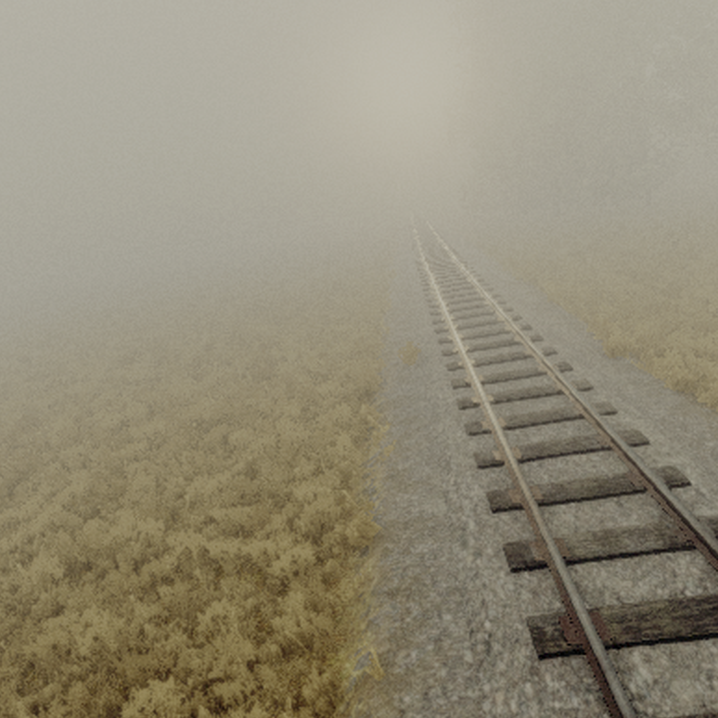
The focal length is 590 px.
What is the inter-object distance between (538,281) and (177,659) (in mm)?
19752

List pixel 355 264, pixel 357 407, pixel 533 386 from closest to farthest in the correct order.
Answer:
pixel 533 386 < pixel 357 407 < pixel 355 264

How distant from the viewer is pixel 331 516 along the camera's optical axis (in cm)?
904

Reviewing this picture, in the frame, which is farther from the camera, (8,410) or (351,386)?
(8,410)

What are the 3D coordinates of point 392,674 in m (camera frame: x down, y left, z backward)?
(2.98, -0.32, -5.80)

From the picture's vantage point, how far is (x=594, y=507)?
744 cm

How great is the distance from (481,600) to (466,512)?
168cm

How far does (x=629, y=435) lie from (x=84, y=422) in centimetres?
1363

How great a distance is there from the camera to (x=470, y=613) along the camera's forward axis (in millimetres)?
6276

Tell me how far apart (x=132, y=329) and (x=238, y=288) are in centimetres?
942

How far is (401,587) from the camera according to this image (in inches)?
274

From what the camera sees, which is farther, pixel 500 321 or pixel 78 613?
pixel 500 321

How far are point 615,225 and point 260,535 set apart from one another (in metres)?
33.4

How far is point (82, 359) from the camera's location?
25377 millimetres

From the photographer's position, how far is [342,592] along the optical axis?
25.3 feet

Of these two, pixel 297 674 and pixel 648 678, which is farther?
pixel 297 674

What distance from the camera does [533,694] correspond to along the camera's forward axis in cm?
506

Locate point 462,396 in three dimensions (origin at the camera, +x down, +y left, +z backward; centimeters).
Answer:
(71, -209, -1193)

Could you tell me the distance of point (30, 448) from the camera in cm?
1488

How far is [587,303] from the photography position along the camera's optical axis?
1831 centimetres

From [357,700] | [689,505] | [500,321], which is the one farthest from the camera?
[500,321]
